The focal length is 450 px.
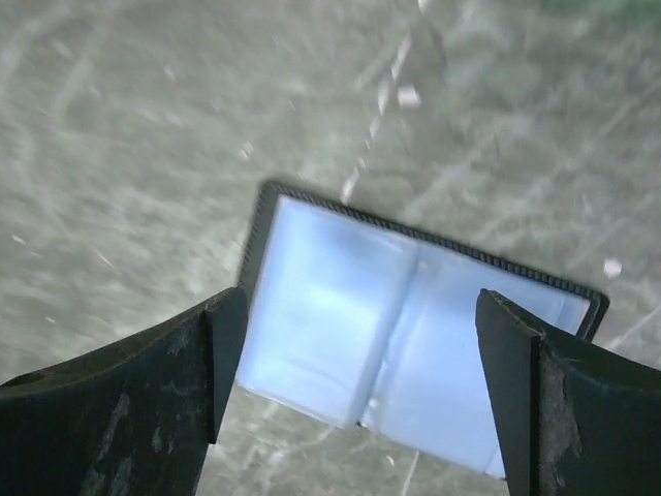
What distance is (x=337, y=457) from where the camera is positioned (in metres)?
0.233

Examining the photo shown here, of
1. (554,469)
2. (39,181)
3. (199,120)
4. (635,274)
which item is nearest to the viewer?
(554,469)

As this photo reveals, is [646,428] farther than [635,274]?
No

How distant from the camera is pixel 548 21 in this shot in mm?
163

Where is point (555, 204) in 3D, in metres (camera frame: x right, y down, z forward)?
(0.094, -0.018, 0.178)

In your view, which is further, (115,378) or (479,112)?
(479,112)

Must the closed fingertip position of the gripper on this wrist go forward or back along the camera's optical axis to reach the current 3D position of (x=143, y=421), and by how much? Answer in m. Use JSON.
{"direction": "back", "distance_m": 0.060}

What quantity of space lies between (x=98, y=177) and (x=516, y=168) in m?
0.193

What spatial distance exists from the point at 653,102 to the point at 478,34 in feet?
0.240

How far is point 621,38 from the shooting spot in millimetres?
158

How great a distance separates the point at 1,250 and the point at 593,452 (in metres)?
0.281

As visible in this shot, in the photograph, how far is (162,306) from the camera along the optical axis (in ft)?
0.771

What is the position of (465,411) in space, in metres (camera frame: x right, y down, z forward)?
(0.063, 0.076, 0.202)

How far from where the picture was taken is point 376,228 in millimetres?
197

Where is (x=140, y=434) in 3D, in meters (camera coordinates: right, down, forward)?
(-0.036, 0.035, 0.089)

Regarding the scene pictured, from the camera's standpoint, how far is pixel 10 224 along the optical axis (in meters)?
0.244

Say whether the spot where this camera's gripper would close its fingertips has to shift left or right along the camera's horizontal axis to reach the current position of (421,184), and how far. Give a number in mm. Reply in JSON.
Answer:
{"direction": "right", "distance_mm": 29}

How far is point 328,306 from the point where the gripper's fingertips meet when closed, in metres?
0.059

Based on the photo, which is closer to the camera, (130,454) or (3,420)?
(3,420)

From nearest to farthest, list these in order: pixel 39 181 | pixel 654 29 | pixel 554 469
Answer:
pixel 554 469
pixel 654 29
pixel 39 181

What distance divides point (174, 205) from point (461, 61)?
14.4 centimetres

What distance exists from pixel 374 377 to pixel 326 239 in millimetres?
69

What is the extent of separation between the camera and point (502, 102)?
174 mm

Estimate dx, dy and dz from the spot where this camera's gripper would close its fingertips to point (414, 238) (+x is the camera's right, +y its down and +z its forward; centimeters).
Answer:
(2.7, -2.2, 4.5)

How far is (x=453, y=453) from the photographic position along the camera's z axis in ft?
0.683

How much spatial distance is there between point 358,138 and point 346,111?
0.50 inches

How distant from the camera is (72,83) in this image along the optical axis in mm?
217
